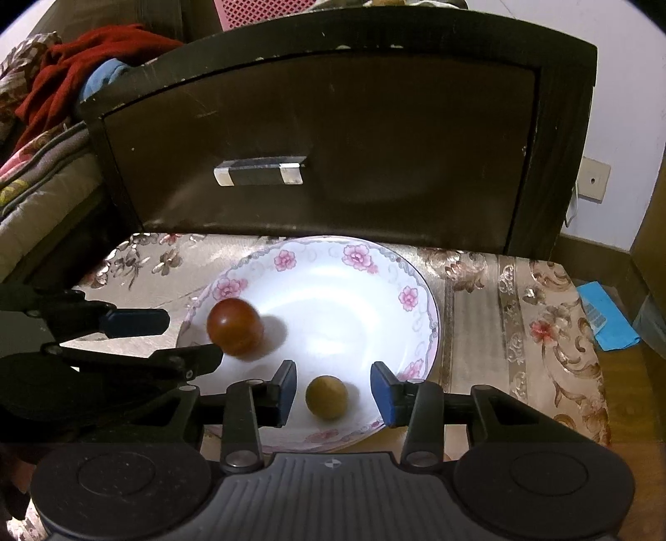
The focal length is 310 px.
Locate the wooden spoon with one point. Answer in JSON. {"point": null}
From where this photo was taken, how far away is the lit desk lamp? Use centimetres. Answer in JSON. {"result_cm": null}
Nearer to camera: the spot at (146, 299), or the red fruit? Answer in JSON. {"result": "red fruit"}
